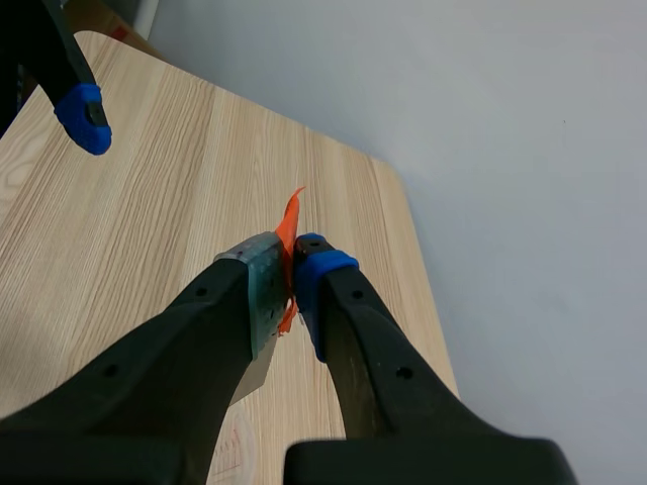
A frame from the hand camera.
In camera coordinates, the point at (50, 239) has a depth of 375 mm.
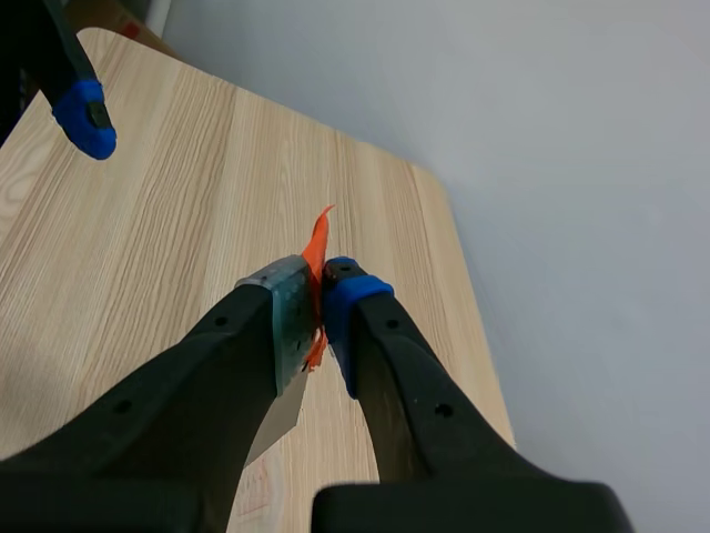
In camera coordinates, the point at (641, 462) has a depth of 910 mm.
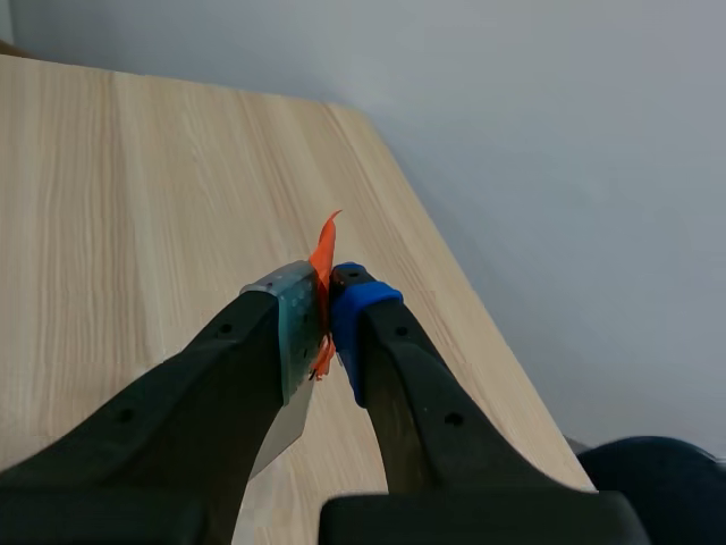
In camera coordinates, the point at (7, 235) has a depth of 394 mm.
